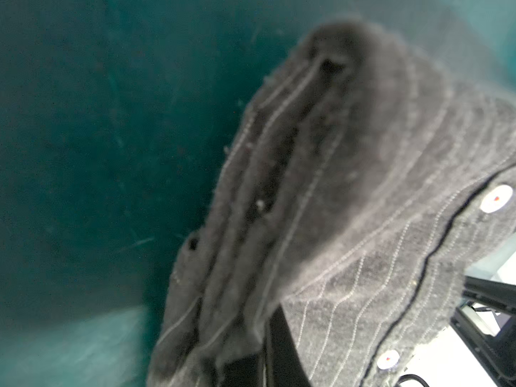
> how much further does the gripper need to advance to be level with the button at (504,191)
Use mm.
About 41 millimetres along the axis.
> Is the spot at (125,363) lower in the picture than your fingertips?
Yes.
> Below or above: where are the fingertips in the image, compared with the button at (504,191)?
The fingertips appear below the button at (504,191) in the image.
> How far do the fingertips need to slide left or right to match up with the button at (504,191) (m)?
0.122 metres right, more or less.
